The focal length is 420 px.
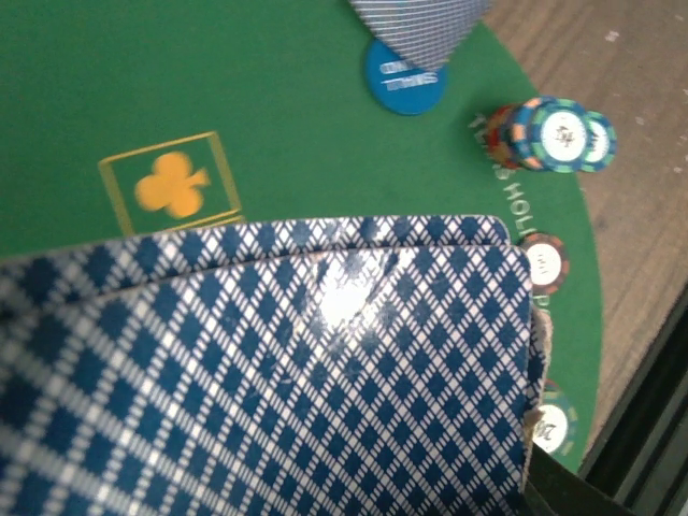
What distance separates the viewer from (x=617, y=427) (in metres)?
0.307

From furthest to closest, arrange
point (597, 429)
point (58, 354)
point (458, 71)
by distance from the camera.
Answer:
point (597, 429) > point (458, 71) > point (58, 354)

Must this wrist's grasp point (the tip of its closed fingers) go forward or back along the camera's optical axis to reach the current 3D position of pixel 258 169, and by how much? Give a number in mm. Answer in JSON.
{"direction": "forward", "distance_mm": 130}

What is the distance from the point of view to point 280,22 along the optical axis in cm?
22.6

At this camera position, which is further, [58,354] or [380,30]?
[380,30]

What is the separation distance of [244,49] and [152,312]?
21.9 cm

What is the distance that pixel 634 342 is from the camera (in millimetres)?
293

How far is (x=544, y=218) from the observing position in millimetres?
269

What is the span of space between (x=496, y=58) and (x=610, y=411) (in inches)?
9.78

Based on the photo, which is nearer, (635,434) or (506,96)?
(506,96)

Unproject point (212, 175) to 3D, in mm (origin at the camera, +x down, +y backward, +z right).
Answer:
(-45, -219, -71)

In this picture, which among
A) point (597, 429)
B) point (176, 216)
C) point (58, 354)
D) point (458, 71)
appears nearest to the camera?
point (58, 354)

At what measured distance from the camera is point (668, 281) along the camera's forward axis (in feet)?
0.983

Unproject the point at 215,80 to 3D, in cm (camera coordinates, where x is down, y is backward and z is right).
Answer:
(-9.5, -21.8, -6.9)

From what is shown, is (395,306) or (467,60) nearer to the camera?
(395,306)

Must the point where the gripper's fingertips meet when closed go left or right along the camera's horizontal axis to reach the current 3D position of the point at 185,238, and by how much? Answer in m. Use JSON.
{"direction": "left", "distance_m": 0.018}

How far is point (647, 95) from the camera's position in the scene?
11.45 inches

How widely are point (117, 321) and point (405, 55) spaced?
23.7 cm

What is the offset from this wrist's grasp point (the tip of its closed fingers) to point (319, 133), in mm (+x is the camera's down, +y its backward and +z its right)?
(-105, -137, -16)

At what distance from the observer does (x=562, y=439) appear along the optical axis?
0.718 ft

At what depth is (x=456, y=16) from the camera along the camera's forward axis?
241 mm

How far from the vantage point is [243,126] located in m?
0.222

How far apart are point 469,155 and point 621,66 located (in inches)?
5.38

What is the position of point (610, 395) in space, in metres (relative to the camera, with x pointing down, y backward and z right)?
(0.092, -0.289, 0.181)

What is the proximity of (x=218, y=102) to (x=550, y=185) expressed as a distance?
207 millimetres

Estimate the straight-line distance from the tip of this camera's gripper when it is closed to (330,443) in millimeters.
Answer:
52
